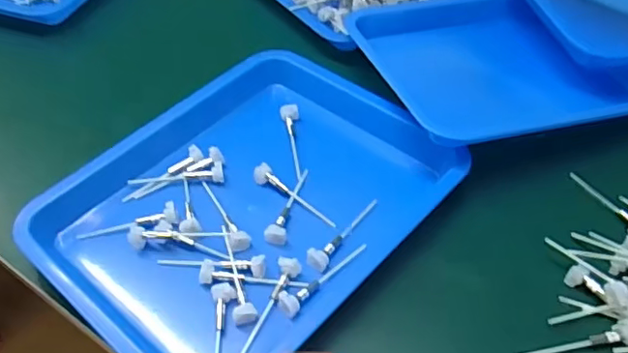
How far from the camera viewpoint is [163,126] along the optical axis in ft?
1.828

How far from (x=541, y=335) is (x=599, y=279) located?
6.3 cm

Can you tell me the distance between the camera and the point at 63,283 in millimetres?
433

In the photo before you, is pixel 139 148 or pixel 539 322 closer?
pixel 539 322

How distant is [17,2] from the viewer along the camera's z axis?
0.765m

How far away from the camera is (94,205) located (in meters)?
0.518

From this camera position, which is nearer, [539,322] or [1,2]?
[539,322]

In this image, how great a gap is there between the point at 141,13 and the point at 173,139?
1.106 ft

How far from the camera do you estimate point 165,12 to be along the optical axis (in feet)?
2.711

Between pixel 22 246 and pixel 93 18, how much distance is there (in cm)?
44.6

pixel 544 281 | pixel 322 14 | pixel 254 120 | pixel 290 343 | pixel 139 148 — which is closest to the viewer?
pixel 290 343

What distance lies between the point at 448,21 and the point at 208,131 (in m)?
0.298

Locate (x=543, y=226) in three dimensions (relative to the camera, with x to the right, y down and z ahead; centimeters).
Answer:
(19.3, 4.3, 49.4)

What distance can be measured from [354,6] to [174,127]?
0.266 m

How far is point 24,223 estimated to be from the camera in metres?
0.468

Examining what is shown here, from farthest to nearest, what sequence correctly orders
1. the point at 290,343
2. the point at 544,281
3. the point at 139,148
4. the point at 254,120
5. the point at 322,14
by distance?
the point at 322,14 > the point at 254,120 > the point at 139,148 > the point at 544,281 > the point at 290,343

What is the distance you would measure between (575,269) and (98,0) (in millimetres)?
703

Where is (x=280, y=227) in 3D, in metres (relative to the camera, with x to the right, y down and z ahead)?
(-0.029, 0.044, 0.483)

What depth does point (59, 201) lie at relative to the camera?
49.5 centimetres

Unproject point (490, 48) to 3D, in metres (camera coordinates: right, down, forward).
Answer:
(0.192, -0.140, 0.644)

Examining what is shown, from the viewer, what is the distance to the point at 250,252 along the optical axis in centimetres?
47.9

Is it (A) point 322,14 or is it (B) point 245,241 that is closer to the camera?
(B) point 245,241

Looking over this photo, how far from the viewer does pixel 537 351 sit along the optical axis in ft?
1.365
